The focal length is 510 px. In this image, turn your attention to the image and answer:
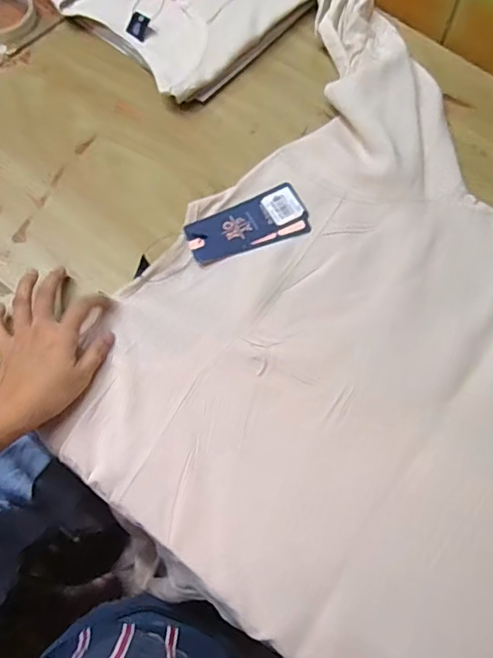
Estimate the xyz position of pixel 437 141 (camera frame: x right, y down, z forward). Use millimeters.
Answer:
(198, -190, 543)

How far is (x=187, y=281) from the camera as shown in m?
0.497

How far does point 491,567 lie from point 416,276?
0.266 m

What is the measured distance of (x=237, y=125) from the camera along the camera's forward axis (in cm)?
58.1

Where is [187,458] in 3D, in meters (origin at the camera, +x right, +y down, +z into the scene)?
(-0.049, 0.110, 0.426)

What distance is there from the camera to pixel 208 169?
1.822 ft

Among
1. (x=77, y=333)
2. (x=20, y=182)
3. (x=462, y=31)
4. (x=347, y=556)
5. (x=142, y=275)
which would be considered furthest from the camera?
(x=462, y=31)

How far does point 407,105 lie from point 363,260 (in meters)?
0.180

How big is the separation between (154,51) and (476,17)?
355 mm

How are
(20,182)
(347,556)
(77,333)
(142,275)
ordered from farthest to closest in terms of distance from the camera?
(20,182), (142,275), (77,333), (347,556)

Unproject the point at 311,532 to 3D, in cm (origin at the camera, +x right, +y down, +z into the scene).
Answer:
(5.3, 16.4, 39.7)

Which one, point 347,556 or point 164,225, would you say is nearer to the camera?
point 347,556

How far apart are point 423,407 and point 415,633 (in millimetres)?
177

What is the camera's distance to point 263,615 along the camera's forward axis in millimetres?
375

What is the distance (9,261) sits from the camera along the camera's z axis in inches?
20.22

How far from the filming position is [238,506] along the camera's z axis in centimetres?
40.6

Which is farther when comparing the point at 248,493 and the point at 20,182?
the point at 20,182

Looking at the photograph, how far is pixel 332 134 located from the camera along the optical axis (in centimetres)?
56.0

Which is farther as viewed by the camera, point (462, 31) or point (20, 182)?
point (462, 31)

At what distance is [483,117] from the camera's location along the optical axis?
22.82 inches

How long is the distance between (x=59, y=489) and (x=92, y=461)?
8.10 inches

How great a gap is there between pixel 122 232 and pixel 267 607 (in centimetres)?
36.9

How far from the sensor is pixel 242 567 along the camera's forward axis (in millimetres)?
388
